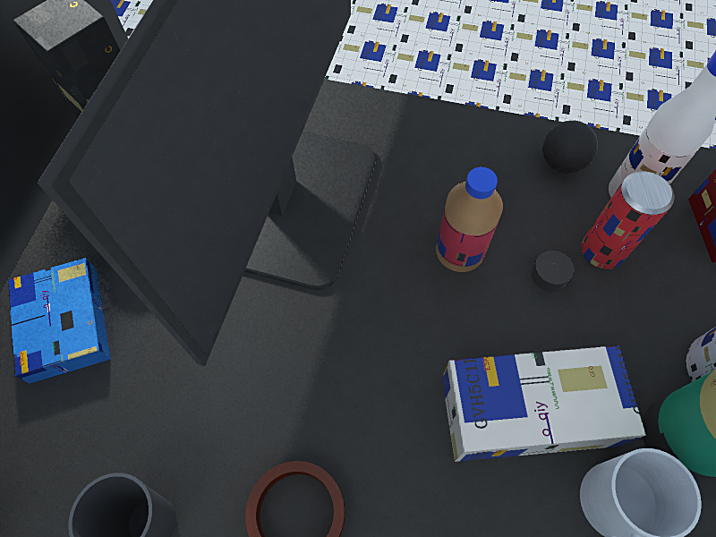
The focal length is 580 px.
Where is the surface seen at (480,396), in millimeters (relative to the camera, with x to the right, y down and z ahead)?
(120, 126, 575)

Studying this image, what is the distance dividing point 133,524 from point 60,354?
19.6 cm

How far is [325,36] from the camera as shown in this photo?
68.7 cm

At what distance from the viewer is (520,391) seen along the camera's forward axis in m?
0.577

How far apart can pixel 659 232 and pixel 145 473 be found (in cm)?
66.3

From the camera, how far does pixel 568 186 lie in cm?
76.0

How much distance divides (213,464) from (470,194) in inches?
15.22

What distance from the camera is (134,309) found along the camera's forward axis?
692 millimetres

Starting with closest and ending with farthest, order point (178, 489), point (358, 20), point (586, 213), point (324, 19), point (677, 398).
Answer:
point (677, 398), point (178, 489), point (324, 19), point (586, 213), point (358, 20)

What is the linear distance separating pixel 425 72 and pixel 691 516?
1700 millimetres

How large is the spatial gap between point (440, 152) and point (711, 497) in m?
0.500

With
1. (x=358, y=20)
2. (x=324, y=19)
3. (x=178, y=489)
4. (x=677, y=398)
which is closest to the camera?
(x=677, y=398)

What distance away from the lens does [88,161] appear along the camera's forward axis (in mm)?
313

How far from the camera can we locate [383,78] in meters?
1.960

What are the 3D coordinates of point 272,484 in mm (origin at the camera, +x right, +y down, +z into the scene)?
(-88, 221, 598)

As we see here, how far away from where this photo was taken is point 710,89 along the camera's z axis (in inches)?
22.51

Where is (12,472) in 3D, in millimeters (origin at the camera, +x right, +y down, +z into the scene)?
(-362, 213, 612)

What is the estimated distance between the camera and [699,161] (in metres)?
0.775

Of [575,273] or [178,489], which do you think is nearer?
[178,489]

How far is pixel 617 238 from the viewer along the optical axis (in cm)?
64.3

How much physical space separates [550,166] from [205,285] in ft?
1.555

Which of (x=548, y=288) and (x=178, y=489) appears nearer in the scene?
(x=178, y=489)

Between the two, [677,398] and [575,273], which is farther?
[575,273]
